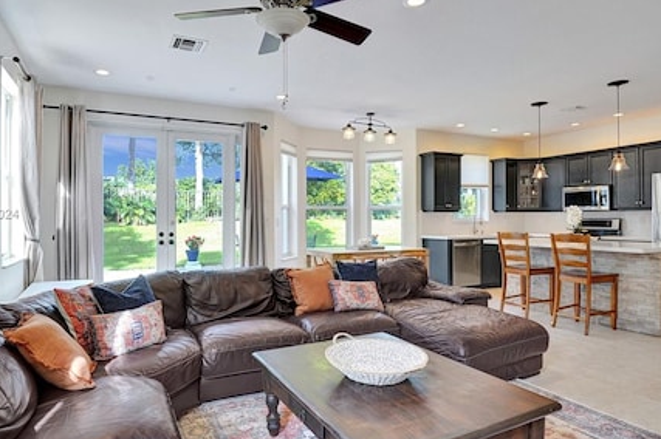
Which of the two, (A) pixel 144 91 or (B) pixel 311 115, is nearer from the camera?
(A) pixel 144 91

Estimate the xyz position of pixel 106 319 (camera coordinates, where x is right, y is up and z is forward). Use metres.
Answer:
(-1.41, -0.62, 2.61)

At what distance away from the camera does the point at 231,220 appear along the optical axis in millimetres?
5557

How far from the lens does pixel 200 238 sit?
17.5 ft

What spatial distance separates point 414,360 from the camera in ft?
6.83

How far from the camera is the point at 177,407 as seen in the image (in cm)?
261

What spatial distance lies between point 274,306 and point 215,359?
3.02 feet

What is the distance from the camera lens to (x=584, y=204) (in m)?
6.89

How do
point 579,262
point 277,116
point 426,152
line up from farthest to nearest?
1. point 426,152
2. point 277,116
3. point 579,262

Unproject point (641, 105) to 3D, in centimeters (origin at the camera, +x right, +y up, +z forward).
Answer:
(398, 146, 557)

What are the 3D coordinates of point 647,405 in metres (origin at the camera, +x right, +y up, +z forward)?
(2.04, -1.20, 2.82)

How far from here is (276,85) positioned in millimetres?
4582

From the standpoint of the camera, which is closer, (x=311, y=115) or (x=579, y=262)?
(x=579, y=262)

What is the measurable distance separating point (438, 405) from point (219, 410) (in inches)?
60.8

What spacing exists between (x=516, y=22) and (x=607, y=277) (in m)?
3.00

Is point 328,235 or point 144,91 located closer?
point 144,91

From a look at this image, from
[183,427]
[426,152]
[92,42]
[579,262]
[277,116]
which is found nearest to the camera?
[183,427]

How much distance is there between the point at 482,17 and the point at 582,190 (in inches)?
194

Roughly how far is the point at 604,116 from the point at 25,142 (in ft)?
23.3

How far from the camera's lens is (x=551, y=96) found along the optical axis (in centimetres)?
511

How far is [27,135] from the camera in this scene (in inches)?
142

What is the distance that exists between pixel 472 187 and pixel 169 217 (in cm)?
522

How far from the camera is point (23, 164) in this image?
3568 millimetres
